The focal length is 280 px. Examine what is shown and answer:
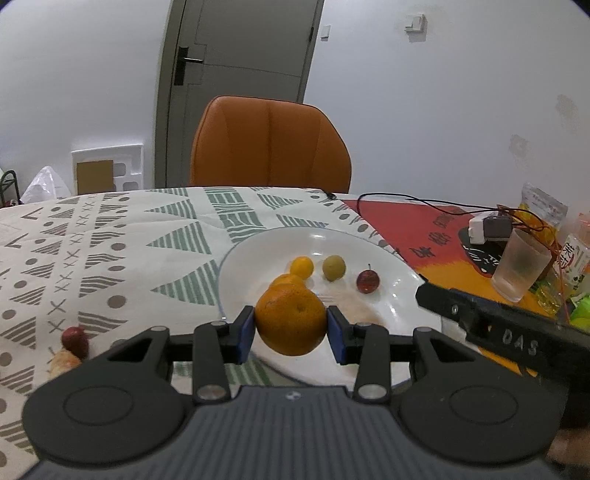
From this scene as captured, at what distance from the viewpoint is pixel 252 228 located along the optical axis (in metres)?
0.353

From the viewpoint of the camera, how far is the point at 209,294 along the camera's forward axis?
0.246 m

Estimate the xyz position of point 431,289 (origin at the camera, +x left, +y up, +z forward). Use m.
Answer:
(-0.092, -0.028, 0.163)

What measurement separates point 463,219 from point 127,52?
1.690 m

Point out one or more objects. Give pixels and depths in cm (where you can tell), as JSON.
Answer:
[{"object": "pale fruit", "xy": [63, 363]}, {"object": "white plate", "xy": [399, 301], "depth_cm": 26.3}, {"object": "ribbed glass", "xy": [520, 266]}, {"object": "small red fruit", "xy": [368, 281], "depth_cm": 27.7}, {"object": "green fruit", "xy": [334, 268], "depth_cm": 28.5}, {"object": "orange chair", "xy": [269, 142], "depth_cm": 73.2}]

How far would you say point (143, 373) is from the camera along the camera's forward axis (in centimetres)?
6.1

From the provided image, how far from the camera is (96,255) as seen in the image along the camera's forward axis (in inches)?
9.83

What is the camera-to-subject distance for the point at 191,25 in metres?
1.055

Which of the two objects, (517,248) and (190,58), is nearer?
(517,248)

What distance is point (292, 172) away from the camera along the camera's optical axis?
0.778 meters

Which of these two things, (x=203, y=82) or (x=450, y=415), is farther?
(x=203, y=82)

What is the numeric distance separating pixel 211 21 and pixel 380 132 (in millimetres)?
1117

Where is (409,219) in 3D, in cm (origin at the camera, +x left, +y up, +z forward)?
(-24.1, 5.6, 52.5)

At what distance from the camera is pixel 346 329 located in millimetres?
107

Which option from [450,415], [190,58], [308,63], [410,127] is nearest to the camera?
[450,415]

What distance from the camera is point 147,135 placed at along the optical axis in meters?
1.314

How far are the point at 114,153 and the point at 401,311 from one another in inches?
63.41

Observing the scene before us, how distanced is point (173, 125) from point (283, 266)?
1.441 metres
